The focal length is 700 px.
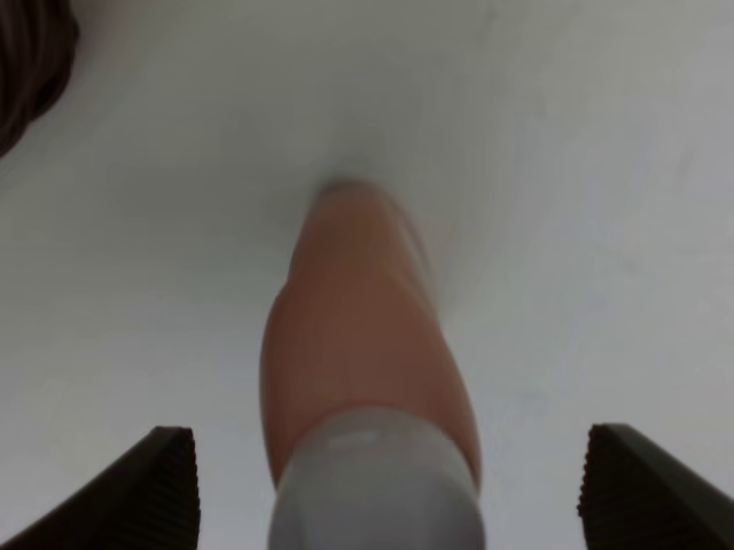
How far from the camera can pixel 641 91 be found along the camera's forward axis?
177 mm

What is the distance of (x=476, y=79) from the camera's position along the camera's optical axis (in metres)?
0.175

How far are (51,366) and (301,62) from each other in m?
0.108

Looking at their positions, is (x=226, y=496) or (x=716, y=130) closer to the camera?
(x=716, y=130)

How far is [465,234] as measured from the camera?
0.187 metres

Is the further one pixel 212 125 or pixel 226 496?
pixel 226 496

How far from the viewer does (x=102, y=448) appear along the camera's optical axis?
0.667ft

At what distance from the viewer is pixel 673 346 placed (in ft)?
0.650

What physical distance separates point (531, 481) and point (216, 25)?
0.155 meters

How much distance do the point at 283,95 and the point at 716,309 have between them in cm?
13.1

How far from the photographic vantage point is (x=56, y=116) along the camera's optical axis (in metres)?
0.176

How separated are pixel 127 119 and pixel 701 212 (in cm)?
15.0

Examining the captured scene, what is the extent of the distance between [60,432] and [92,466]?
0.014 meters

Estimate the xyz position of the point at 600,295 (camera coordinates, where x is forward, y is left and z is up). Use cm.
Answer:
(19.3, -6.4, -0.7)

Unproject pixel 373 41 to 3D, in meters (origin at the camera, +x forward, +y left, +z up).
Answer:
(0.172, -0.001, 0.056)

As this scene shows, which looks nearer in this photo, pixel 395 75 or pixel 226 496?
pixel 395 75

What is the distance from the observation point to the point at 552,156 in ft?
0.595

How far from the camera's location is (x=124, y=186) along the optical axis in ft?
0.594

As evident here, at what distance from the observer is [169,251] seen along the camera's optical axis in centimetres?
18.6

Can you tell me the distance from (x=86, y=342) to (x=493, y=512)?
12.9 centimetres

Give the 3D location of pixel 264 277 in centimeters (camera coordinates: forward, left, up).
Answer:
(18.9, 2.8, -0.2)
